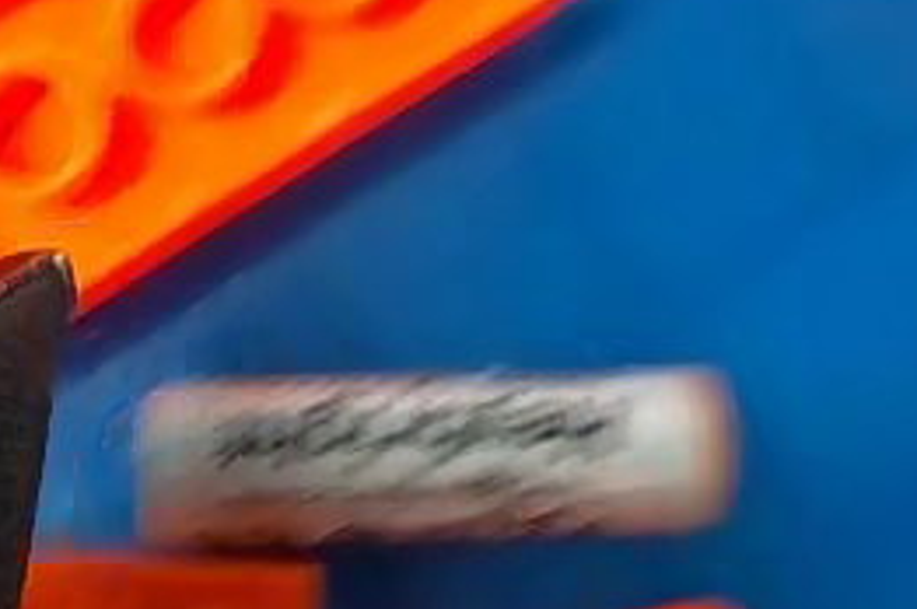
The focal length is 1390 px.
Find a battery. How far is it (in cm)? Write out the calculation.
Position in the image: (288, 460)
Endpoints: (433, 377), (438, 538)
Apparent size = sqrt((438 - 433)^2 + (538 - 377)^2) = 161 px
True size: about 1.3 cm
Distance from the camera = focal length * true size / apparent size = 1390 * 1.3 / 161 = 11.2 cm
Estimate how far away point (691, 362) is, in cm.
12.3
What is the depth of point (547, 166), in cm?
12.7
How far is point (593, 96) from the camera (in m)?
0.130
